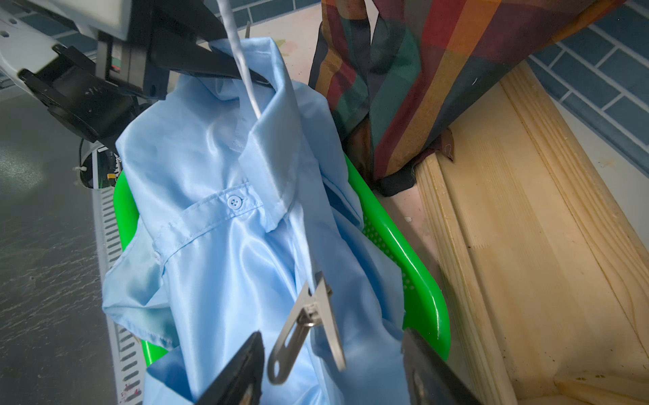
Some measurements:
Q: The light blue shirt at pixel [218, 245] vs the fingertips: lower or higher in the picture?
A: higher
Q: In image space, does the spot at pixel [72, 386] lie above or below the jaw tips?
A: below
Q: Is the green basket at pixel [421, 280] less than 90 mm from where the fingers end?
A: no
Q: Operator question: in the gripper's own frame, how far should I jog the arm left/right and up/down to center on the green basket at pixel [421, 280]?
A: right 94 mm, down 76 mm
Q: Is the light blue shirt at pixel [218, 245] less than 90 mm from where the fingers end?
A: no
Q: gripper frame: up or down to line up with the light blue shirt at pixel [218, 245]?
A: down
